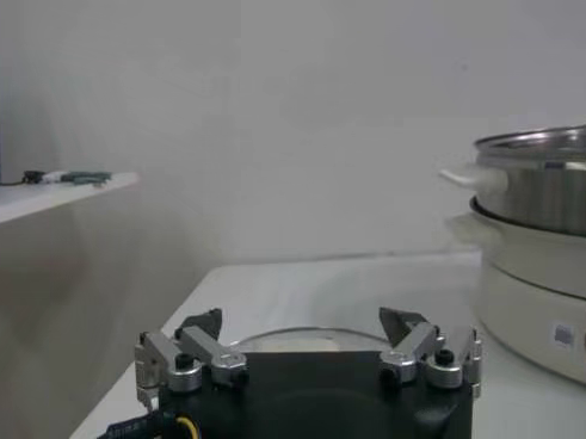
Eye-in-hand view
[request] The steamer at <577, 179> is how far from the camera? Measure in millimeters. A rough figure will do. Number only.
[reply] 320
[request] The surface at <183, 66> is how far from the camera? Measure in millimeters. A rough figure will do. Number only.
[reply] 720
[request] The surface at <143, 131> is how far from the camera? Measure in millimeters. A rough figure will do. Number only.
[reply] 757
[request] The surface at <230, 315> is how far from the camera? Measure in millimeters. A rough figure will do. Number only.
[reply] 571
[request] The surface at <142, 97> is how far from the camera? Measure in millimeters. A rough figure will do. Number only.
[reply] 741
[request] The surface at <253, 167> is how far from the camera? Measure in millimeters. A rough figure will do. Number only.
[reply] 749
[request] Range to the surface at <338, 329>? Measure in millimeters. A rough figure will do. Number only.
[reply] 503
